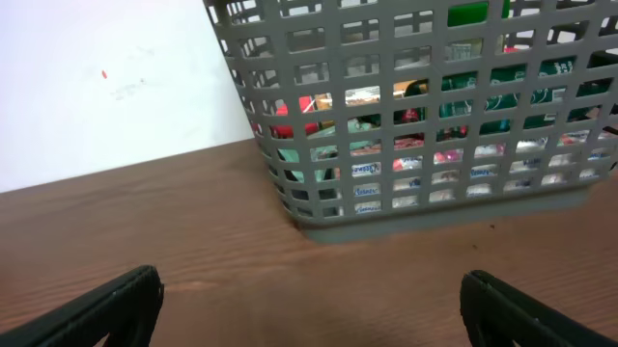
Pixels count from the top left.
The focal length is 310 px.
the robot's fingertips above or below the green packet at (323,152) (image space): Below.
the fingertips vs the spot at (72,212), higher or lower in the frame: Lower.
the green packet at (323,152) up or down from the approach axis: Down.
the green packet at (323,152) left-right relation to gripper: Right.
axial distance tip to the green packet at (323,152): 17.8 cm.
